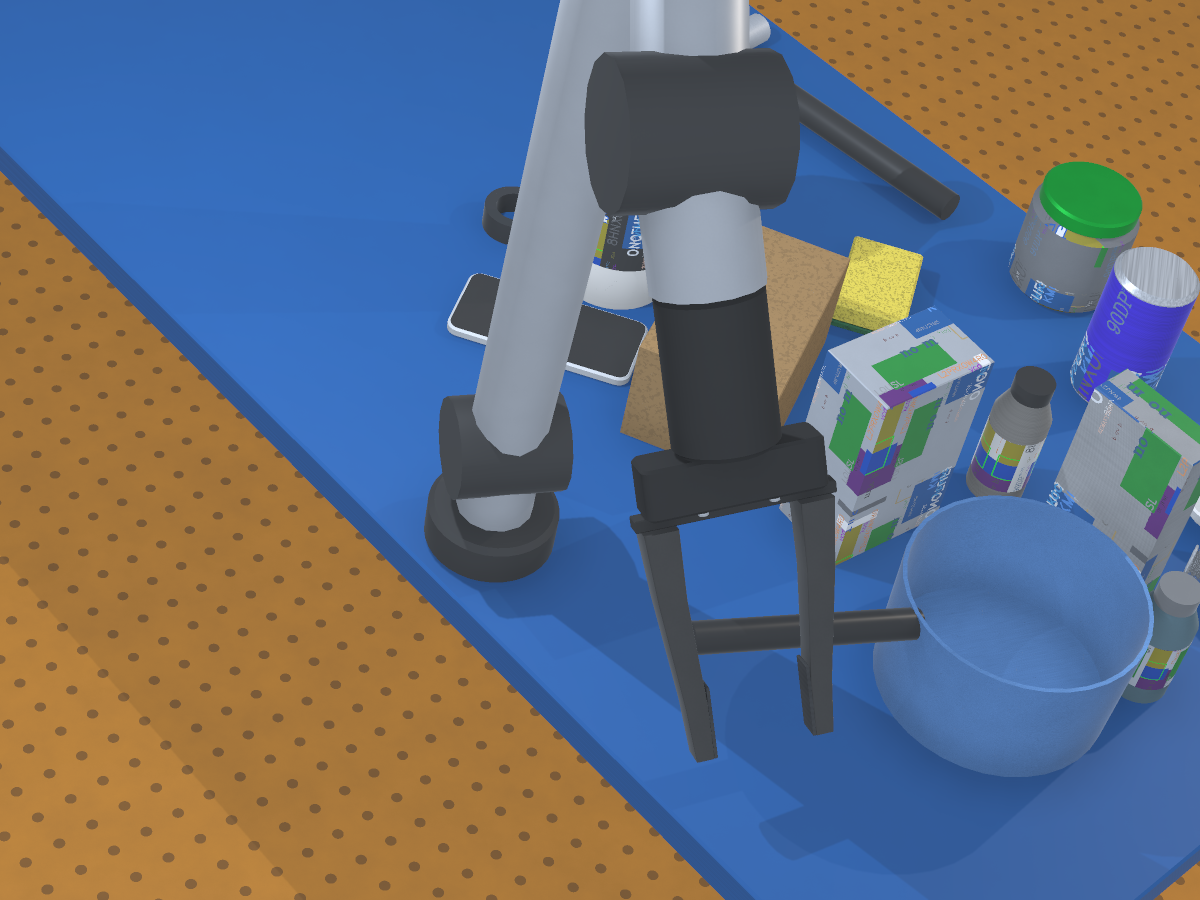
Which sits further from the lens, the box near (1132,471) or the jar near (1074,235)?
jar
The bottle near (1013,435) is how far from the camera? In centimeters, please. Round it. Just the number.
168
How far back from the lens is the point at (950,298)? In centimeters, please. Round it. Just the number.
188
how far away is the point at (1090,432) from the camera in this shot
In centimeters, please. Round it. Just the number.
161
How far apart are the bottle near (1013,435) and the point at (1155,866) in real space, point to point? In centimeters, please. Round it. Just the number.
33
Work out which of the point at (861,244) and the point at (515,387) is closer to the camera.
point at (515,387)
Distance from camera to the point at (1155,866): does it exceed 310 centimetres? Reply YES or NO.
NO
